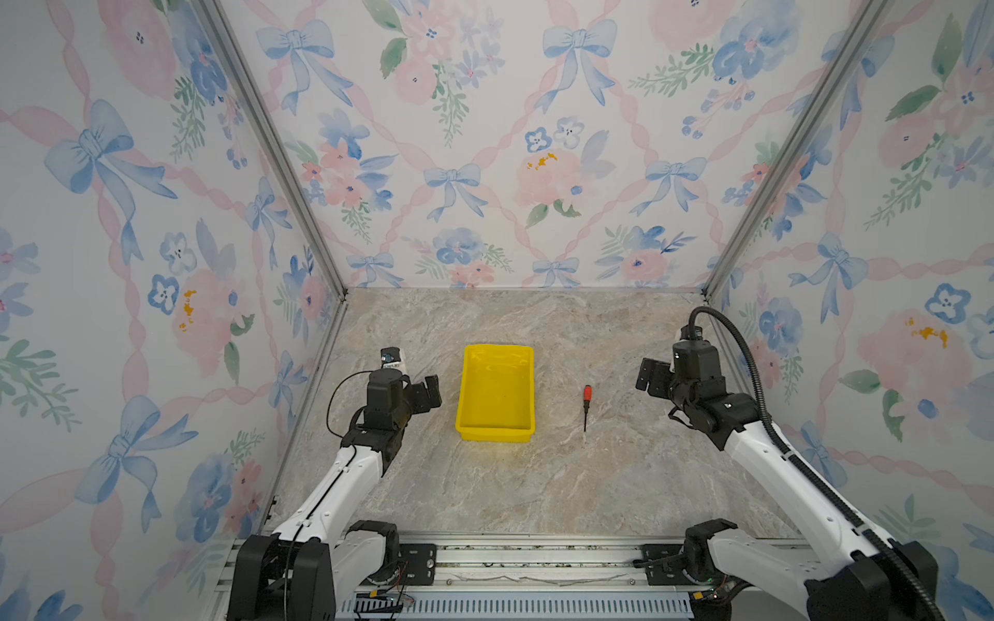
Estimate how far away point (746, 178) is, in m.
0.971
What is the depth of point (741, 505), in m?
0.828
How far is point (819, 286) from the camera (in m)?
0.835
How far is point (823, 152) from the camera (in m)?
0.826
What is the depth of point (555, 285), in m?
1.253
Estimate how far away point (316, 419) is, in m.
0.957
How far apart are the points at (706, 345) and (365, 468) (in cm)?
55.6
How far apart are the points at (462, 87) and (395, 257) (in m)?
0.515
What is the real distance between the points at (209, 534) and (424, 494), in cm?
39.5
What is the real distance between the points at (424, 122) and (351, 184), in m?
0.258
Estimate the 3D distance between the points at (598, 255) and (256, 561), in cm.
104.4
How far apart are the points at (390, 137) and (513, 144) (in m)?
0.287
